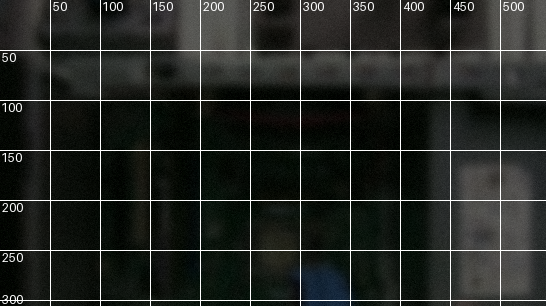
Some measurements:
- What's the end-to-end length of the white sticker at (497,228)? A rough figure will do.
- 0.08 m
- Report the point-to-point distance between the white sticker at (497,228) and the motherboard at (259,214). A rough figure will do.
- 0.21 m
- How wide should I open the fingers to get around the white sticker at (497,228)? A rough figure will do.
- 0.04 m
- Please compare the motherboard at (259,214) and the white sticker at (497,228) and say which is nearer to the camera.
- The white sticker
